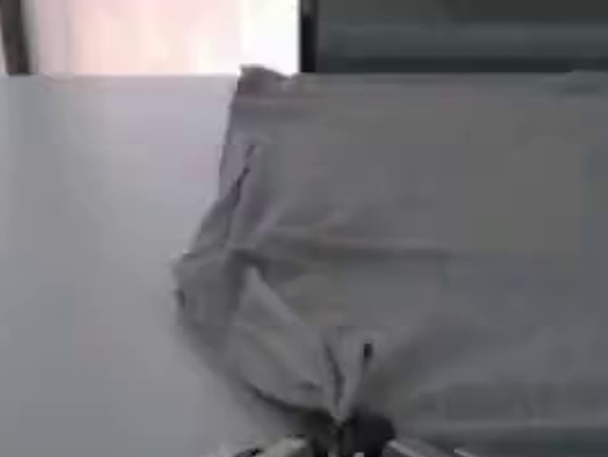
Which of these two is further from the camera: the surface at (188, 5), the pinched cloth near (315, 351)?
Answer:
The surface at (188, 5).
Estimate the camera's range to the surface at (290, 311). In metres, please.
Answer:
0.283m.
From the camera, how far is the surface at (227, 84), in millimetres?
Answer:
605mm.
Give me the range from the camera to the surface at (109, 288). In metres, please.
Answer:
0.306m.
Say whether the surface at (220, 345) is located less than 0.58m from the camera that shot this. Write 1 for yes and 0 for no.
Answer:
1
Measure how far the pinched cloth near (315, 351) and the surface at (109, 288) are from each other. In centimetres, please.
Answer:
9.9cm.
